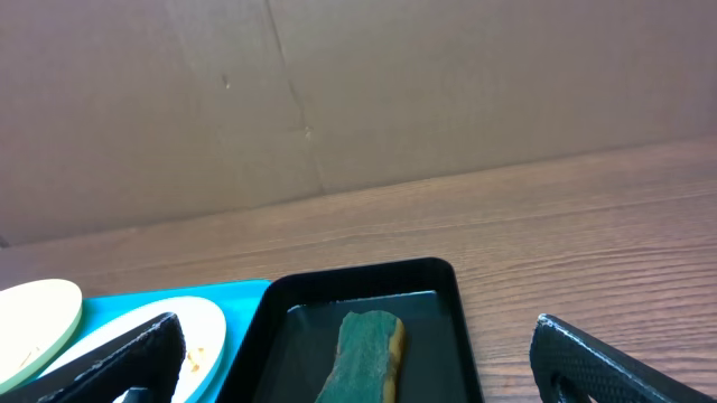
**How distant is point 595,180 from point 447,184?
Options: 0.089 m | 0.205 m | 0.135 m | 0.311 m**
0.205 m

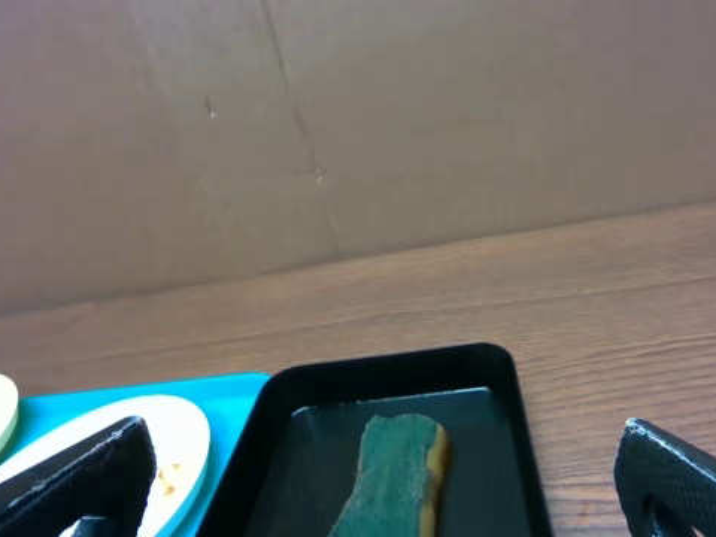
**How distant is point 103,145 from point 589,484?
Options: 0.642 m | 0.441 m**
0.642 m

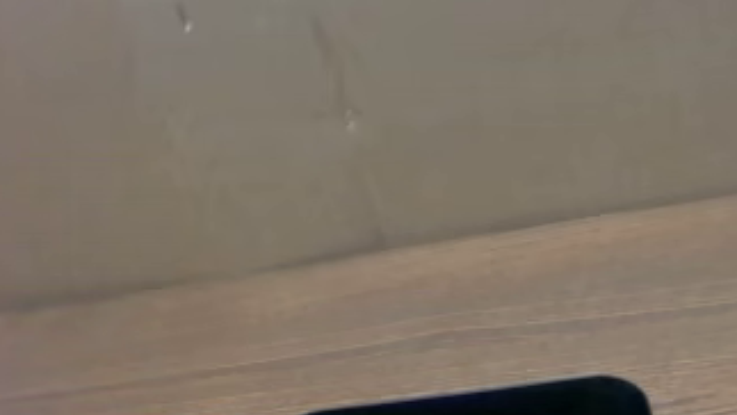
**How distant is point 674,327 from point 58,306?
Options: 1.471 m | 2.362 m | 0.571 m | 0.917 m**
0.571 m

